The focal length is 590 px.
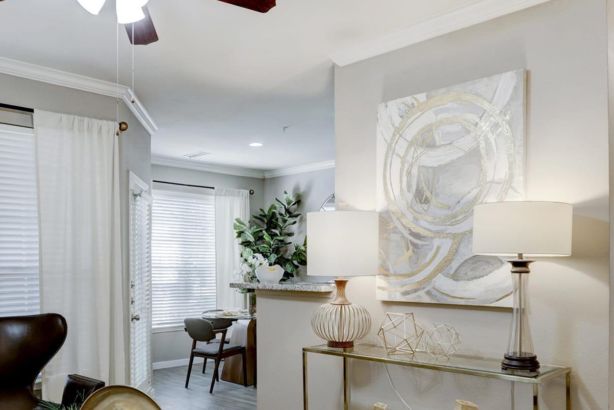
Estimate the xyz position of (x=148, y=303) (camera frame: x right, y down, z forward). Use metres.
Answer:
(-1.50, 0.93, 5.40)

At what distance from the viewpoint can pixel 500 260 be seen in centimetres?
297

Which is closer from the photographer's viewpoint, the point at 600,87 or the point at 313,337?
the point at 600,87

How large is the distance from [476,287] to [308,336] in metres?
1.31

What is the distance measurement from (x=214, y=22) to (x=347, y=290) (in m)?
1.77

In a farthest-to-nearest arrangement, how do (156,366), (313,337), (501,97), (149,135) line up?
(156,366)
(149,135)
(313,337)
(501,97)

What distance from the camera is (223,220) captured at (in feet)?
25.8

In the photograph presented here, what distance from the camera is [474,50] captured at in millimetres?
3237

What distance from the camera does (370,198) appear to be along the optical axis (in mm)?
3590

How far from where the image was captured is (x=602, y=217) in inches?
108

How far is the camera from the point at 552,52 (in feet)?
9.69

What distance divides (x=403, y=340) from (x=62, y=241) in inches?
92.9

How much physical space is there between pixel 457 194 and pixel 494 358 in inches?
34.1

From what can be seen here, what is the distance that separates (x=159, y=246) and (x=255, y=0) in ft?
17.4

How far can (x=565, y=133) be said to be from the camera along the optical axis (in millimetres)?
2874

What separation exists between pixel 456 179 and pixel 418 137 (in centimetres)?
35

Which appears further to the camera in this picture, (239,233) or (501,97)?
(239,233)

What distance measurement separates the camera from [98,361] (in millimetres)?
3973

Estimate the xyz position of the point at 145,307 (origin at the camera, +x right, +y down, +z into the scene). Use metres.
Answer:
(-1.47, 0.93, 5.18)

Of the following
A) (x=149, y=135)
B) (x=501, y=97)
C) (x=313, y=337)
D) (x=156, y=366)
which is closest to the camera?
(x=501, y=97)

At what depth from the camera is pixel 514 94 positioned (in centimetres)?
300

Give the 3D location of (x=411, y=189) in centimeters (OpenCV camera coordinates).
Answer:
(58, -7, 334)

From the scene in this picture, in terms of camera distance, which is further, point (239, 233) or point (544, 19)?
point (239, 233)
